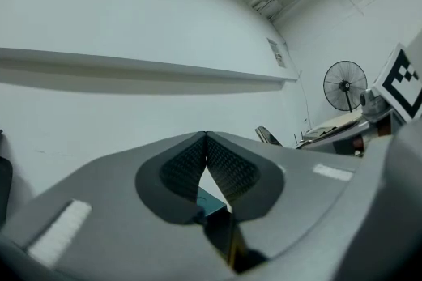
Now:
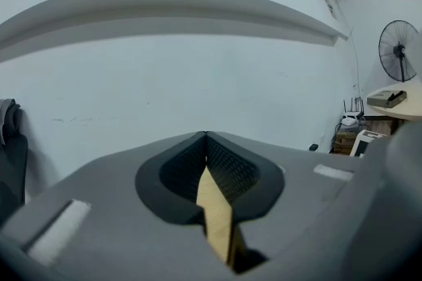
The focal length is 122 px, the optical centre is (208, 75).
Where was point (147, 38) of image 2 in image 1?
[117, 96]
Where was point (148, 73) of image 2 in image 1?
[117, 123]
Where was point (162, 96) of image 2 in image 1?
[127, 142]
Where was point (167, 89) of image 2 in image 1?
[130, 136]
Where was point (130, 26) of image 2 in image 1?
[105, 84]
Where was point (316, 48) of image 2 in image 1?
[261, 96]
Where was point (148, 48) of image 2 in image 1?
[118, 105]
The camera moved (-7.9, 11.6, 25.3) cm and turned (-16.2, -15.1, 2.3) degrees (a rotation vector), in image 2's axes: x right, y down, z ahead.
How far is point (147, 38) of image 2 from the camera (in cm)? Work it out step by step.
In image 1: (117, 96)
Lens distortion: too large to triangulate
Estimated depth ≈ 51.0 cm
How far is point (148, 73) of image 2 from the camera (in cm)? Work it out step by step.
In image 1: (117, 123)
Lens distortion: too large to triangulate
Estimated depth ≈ 49.2 cm
